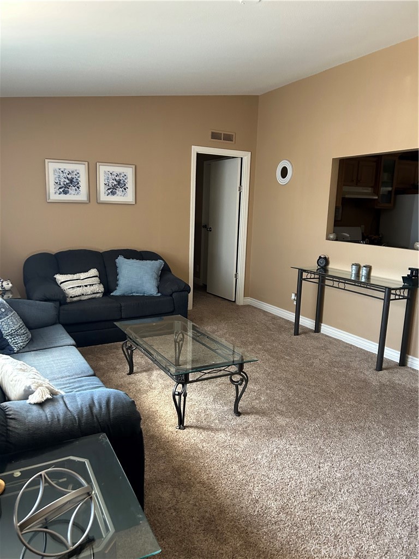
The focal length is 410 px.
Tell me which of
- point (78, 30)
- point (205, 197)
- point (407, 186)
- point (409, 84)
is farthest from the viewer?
point (205, 197)

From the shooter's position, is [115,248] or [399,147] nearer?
[399,147]

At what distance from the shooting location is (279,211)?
207 inches

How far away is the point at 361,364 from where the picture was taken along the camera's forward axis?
3746mm

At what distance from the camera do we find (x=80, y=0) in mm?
2172

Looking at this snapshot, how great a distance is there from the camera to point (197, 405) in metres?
2.88

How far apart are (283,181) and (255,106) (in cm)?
120

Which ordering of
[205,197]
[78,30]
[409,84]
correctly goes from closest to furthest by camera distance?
[78,30]
[409,84]
[205,197]

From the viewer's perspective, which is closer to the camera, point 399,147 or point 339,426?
point 339,426

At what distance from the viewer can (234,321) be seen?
16.4 ft

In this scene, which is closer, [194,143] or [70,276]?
[70,276]

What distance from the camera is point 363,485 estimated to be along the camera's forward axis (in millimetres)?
2109

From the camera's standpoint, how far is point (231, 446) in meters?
2.41

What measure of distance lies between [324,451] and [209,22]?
2805 millimetres

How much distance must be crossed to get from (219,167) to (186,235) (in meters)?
1.33

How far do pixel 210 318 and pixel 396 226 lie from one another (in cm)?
233

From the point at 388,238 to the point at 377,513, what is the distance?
3.11m

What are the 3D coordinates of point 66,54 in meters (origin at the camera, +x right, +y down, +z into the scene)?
(-1.02, -1.61, 2.96)

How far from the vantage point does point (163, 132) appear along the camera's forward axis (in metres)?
5.01

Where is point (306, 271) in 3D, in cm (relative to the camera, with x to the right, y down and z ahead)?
(104, -8, 442)

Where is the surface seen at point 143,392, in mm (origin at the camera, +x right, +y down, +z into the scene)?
(-484, 833, 3039)

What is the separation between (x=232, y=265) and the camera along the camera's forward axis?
19.3 feet

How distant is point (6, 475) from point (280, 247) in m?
4.34
